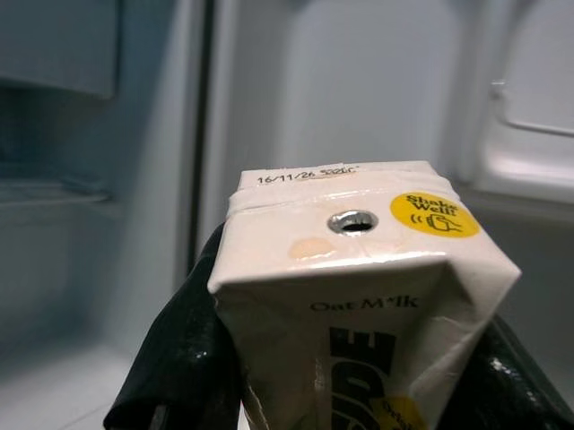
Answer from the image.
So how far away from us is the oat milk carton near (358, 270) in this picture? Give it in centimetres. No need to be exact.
5
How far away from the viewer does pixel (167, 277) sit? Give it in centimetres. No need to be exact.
33
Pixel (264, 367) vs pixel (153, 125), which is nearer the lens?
pixel (264, 367)
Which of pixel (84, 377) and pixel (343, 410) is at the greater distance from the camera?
pixel (84, 377)
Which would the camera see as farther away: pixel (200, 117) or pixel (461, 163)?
pixel (200, 117)
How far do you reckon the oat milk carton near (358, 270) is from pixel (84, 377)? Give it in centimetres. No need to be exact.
40
